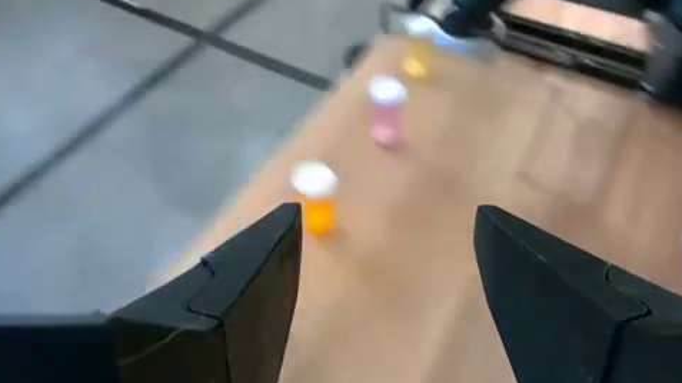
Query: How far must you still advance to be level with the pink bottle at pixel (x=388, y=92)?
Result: 274mm
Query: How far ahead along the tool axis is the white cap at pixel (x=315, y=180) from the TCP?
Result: 195mm
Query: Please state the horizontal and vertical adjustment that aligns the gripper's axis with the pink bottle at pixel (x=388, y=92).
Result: right 16mm; down 32mm
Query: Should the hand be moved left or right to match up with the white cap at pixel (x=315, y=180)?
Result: left
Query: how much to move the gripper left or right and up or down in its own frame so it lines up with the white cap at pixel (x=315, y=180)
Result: left 38mm; down 75mm
